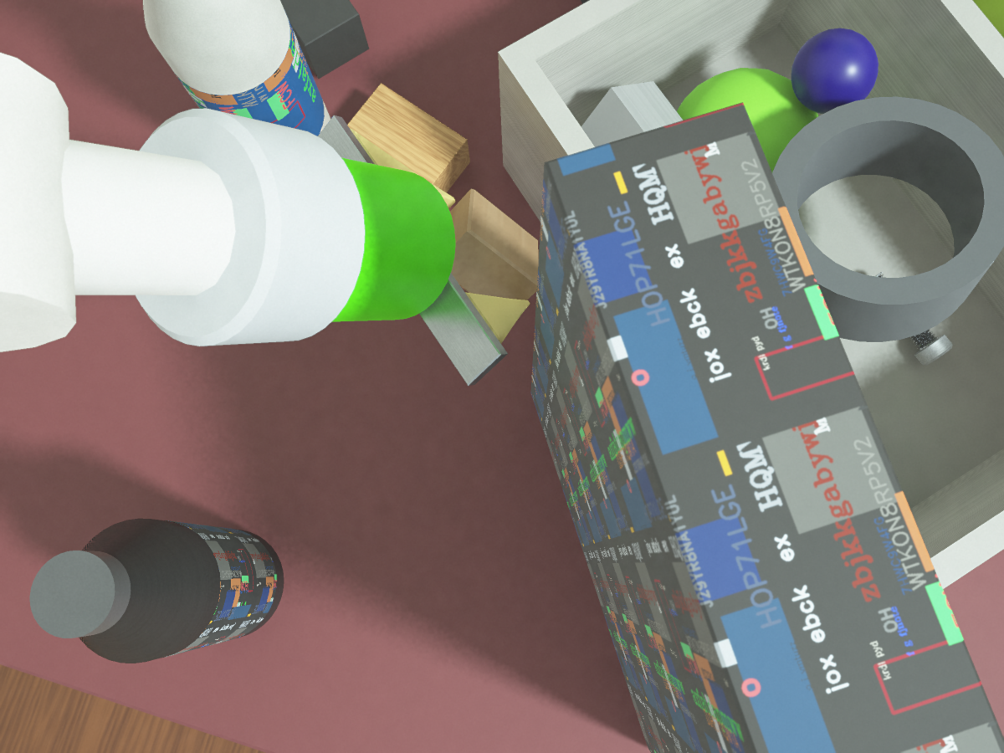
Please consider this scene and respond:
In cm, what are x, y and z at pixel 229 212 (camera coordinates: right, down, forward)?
(-7.9, -4.8, 26.0)

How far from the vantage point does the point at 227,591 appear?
390 millimetres

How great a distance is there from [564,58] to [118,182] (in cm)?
25.6

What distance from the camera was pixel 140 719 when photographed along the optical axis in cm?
119.4

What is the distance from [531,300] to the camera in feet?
1.681

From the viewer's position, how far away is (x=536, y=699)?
46.7 cm

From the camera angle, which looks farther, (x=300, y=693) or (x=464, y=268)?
(x=300, y=693)

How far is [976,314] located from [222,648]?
455mm

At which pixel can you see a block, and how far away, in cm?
[492,251], 39.3 cm

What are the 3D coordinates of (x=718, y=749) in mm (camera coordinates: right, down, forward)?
(56, 96, 229)

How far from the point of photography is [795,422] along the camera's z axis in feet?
0.650

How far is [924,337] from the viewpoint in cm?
48.6

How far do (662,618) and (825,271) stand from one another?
0.195 meters

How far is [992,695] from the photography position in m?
0.463

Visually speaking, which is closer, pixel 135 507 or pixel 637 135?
pixel 637 135

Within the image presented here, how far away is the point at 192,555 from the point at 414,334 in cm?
19.2

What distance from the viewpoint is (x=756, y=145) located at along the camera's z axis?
0.212 meters

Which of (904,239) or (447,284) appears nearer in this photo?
(447,284)
